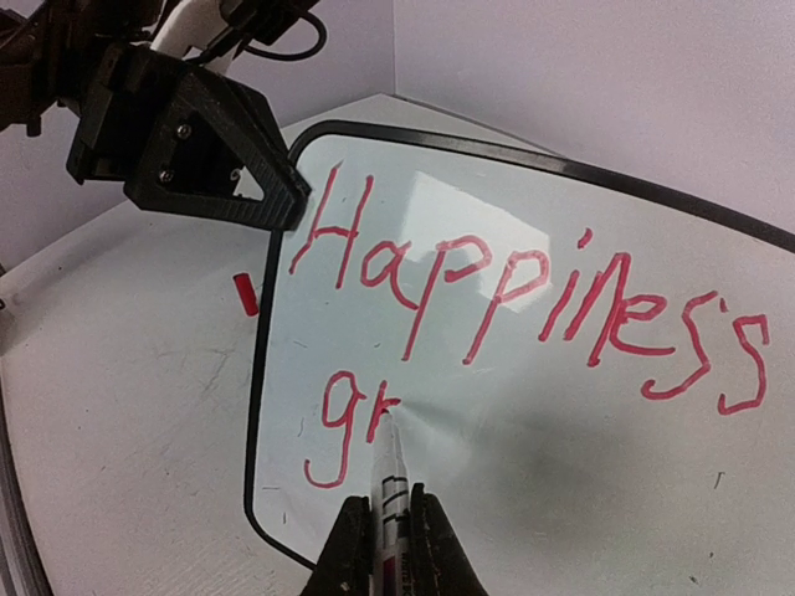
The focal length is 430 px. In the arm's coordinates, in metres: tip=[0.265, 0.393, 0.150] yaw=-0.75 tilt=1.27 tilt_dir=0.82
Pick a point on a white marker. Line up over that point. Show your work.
White marker: at (390, 497)
Spot straight below the gripper: (401, 592)
Error right in the picture ≈ -0.001 m
Error up in the picture ≈ 0.001 m
Picture right, in the arm's axes = (cos(yaw), sin(yaw)) = (cos(-0.75), sin(-0.75)) = (0.732, -0.682)
Picture up, in the arm's axes = (-sin(yaw), cos(yaw)) = (0.682, 0.732)
Move = error right · picture right + error up · picture up = -0.001 · (0.732, -0.682) + 0.001 · (0.682, 0.732) = (0.000, 0.001) m
Target = tip + move = (0.265, 0.393) + (0.000, 0.001) = (0.265, 0.394) m
Length of the move = √(0.000² + 0.001²) = 0.001 m
Lined up already (within 0.02 m)? 0.001 < 0.02, so yes
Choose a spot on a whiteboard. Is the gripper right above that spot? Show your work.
Whiteboard: at (569, 332)
Spot straight below the gripper: (401, 592)
Error right in the picture ≈ 0.056 m
Error up in the picture ≈ 0.050 m
Picture right, in the arm's axes = (cos(yaw), sin(yaw)) = (cos(-0.75), sin(-0.75)) = (0.732, -0.682)
Picture up, in the arm's axes = (-sin(yaw), cos(yaw)) = (0.682, 0.732)
Move = error right · picture right + error up · picture up = 0.056 · (0.732, -0.682) + 0.050 · (0.682, 0.732) = (0.075, -0.002) m
Target = tip + move = (0.265, 0.393) + (0.075, -0.002) = (0.340, 0.391) m
Length of the move = √(0.075² + (-0.002)²) = 0.075 m
Lined up (within 0.02 m)? 0.075 ≥ 0.02, so no
